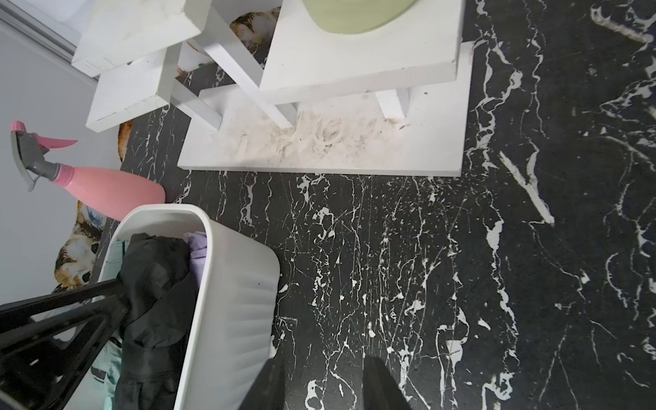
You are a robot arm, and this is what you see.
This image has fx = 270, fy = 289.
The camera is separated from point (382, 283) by thirty centimetres.
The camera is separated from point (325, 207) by thirty-six centimetres.
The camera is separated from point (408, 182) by thirty-two centimetres.
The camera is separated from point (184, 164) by forty-nine centimetres.
